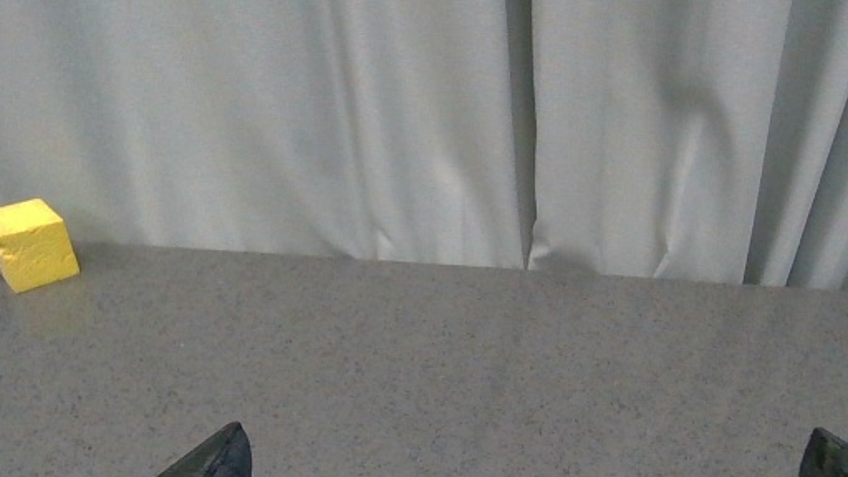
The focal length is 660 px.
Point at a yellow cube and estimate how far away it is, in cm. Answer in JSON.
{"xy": [25, 236], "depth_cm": 60.3}
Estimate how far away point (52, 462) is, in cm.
44.1
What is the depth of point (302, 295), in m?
0.648
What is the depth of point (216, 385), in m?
0.519
